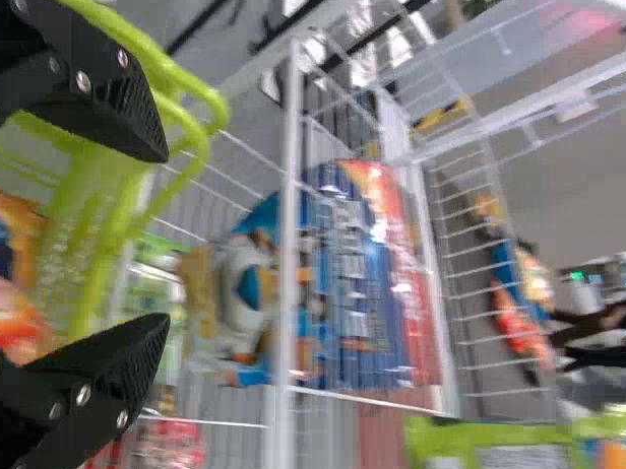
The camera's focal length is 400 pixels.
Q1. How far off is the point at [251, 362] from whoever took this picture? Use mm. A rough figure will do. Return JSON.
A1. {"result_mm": 439}

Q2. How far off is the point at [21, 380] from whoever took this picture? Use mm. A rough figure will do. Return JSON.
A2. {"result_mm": 92}

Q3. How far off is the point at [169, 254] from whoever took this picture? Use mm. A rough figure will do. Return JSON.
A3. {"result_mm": 763}

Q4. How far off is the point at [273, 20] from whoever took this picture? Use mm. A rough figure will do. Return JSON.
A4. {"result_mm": 2312}

